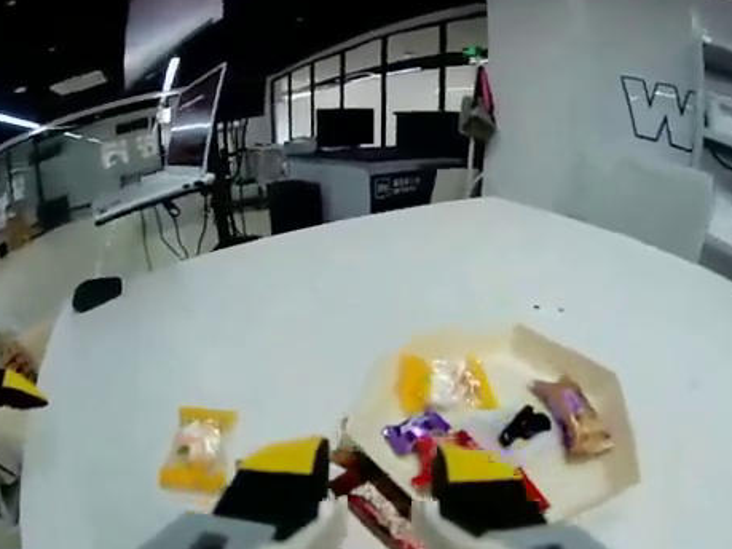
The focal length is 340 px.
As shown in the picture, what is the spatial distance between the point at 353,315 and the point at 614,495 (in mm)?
312

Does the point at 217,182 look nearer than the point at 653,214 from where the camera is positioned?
Yes

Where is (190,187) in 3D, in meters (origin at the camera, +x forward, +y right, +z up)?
(0.573, -0.341, 0.172)

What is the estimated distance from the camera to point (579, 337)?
31.9 cm

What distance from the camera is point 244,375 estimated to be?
0.926ft

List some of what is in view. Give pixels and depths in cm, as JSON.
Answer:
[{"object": "tray", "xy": [619, 476], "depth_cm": 13.8}, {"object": "yellow packet", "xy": [198, 447], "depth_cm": 18.7}, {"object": "red packet", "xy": [385, 519], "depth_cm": 14.9}]

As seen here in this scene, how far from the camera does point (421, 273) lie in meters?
0.48

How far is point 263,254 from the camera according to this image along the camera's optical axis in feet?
1.84

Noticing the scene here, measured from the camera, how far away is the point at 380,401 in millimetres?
232

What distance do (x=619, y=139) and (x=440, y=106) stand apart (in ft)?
6.93

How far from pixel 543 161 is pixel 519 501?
8.256ft

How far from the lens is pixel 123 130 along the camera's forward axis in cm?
464.7

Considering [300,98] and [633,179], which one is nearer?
[633,179]

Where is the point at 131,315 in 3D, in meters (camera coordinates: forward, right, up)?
(0.375, -0.322, -0.051)

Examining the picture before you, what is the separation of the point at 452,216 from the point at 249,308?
55.3cm

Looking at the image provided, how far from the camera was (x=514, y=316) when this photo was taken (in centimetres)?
36.7

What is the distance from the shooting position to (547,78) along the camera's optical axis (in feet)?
6.01

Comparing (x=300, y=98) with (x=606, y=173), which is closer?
(x=606, y=173)
